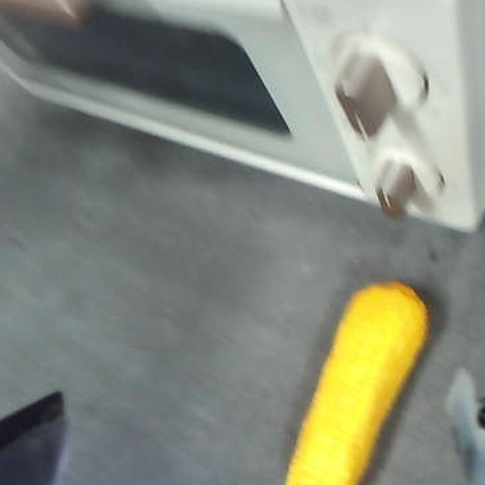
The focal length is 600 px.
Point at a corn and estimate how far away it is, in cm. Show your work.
Location: (381, 334)
Edges: (316, 391), (384, 421)
Span in the image = √((384 - 316)² + (421 - 391)²) = 74 px
Physical span ≈ 3.7 cm
Depth = focal length × physical span / span in the image = 600 × 3.7 / 74 = 30.0 cm
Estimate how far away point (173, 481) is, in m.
0.36
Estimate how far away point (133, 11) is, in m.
0.27
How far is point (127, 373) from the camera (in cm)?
38.9
